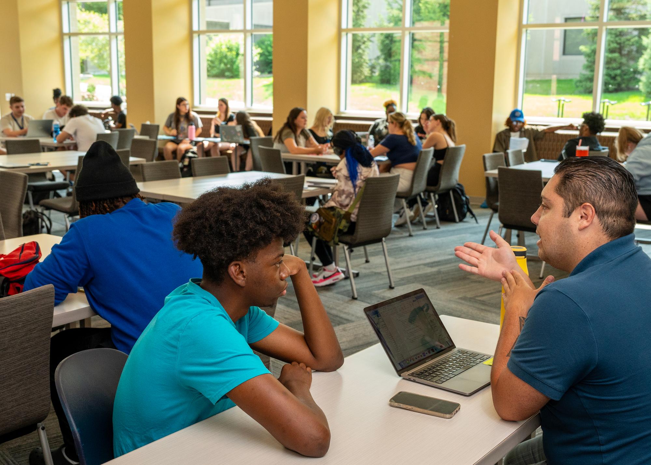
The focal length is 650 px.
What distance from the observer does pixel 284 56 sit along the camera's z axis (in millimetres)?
10953

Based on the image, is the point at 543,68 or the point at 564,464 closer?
the point at 564,464

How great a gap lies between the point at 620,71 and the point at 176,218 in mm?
8786

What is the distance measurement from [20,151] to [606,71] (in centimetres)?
758

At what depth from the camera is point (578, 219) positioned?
146cm

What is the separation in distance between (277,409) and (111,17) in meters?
14.6

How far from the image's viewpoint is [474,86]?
903cm

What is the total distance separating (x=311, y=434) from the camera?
1.28 metres

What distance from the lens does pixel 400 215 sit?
24.9 feet

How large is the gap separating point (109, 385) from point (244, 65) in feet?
38.0

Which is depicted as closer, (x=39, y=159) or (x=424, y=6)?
(x=39, y=159)

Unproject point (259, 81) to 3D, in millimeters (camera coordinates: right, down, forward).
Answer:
(-1251, -2863, 12320)

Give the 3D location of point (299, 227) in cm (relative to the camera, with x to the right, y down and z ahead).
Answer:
(-6, -1, 154)

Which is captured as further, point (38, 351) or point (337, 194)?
point (337, 194)

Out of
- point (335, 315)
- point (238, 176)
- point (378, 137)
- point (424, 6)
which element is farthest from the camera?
point (424, 6)

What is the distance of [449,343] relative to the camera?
1.93m

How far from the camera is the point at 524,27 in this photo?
9.24m

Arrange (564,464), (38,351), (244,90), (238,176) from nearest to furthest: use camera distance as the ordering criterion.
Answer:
(564,464) < (38,351) < (238,176) < (244,90)

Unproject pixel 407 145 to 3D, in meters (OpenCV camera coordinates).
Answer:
(0.86, -0.91, 6.79)

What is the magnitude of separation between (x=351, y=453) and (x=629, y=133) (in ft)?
16.1

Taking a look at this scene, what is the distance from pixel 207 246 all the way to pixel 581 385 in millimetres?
861

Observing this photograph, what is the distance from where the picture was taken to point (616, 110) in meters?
8.95

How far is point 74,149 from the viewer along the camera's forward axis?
8102mm
